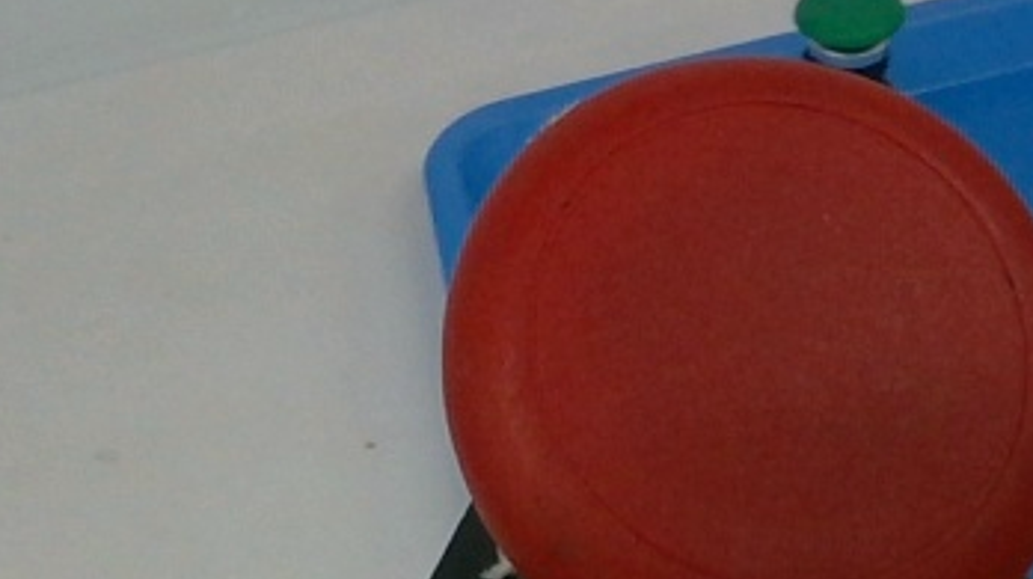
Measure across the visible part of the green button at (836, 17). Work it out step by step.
Physical size ≈ 3.6 cm
Edge pixels: (795, 4), (894, 37)
Size in pixels = √((894 - 795)² + (37 - 4)²) = 104 px
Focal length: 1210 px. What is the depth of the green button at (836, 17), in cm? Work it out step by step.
Distance = focal length · physical size / size in pixels = 1210 · 3.6 / 104 = 41.9 cm
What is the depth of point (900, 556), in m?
0.063
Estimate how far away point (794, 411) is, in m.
0.064
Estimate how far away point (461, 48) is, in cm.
57.0
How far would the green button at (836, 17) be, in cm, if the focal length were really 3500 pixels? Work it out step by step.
Distance = focal length · physical size / size in pixels = 3500 · 3.6 / 104 = 121.2 cm
